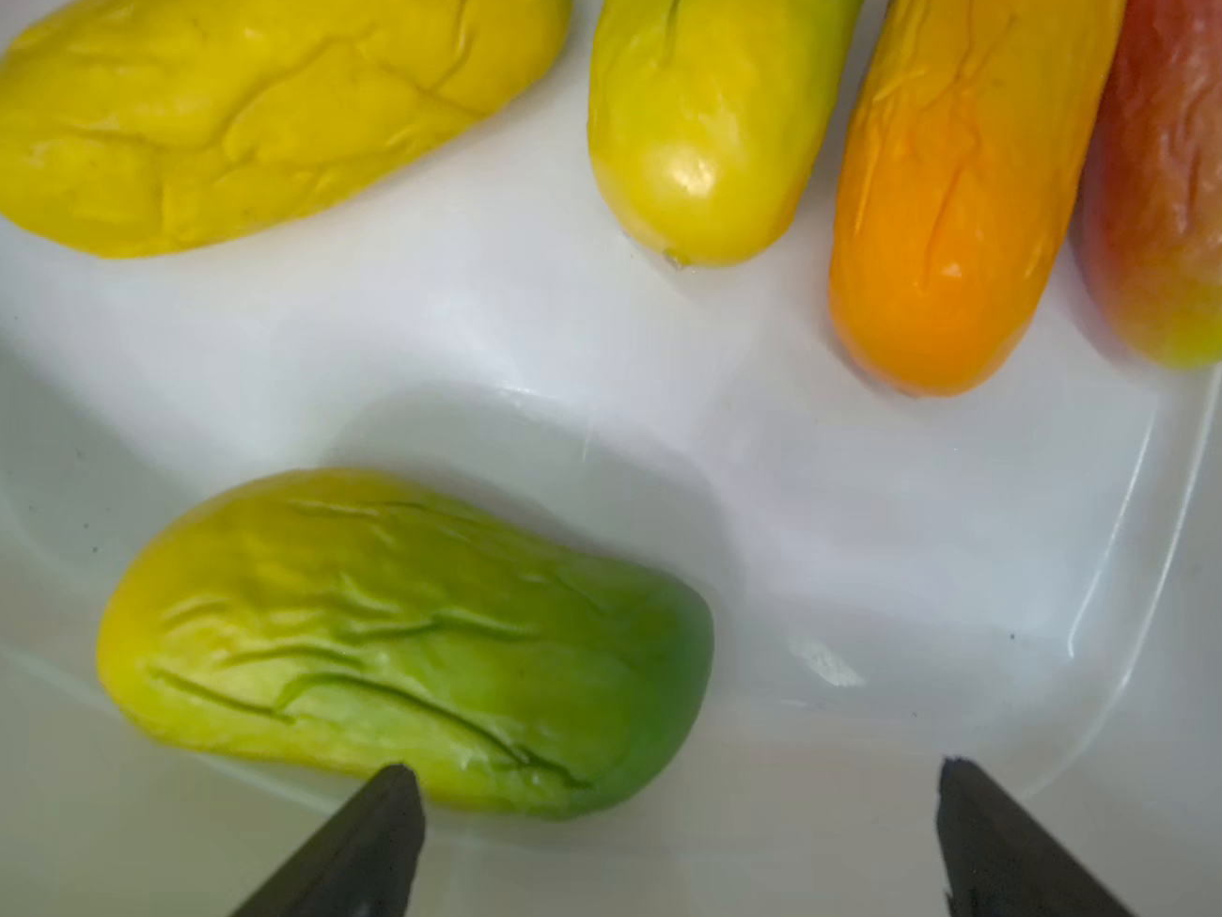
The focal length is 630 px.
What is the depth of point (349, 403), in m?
0.16
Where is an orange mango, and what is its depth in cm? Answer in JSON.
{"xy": [971, 124], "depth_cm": 12.4}
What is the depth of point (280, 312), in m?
0.16
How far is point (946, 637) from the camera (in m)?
0.18
